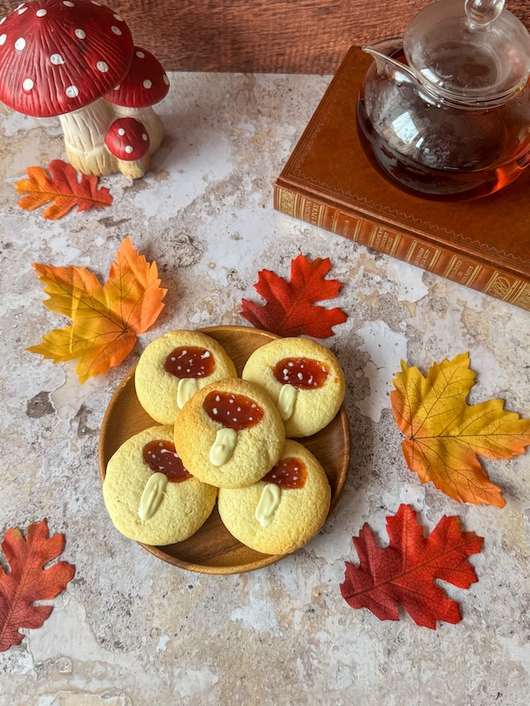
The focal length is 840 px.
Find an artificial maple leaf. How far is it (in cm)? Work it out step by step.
Position in the image: (100, 311)
Edges: (45, 357), (153, 262)
Size in the image = sqrt((153 - 45)^2 + (357 - 262)^2) = 144 px
Actual size: about 10.0 cm
Depth = focal length * actual size / size in the image = 840 * 10.0 / 144 = 58.3 cm
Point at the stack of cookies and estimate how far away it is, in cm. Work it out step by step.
Position in the image: (227, 442)
Edges: (112, 520), (338, 366)
Size in the image = sqrt((338 - 112)^2 + (520 - 366)^2) = 273 px
Actual size: about 16.1 cm
Depth = focal length * actual size / size in the image = 840 * 16.1 / 273 = 49.5 cm
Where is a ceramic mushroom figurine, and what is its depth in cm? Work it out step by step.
Position in the image: (142, 94)
Edges: (139, 47), (151, 153)
Size in the image = sqrt((151 - 139)^2 + (153 - 47)^2) = 107 px
Actual size: about 7.3 cm
Depth = focal length * actual size / size in the image = 840 * 7.3 / 107 = 57.3 cm
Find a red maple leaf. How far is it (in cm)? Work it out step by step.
Position in the image: (411, 570)
Edges: (340, 589), (481, 545)
Size in the image = sqrt((481 - 340)^2 + (589 - 545)^2) = 148 px
Actual size: about 9.1 cm
Depth = focal length * actual size / size in the image = 840 * 9.1 / 148 = 51.6 cm
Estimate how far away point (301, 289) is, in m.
0.596
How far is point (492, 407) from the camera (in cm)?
55.5
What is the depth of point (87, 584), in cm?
52.5
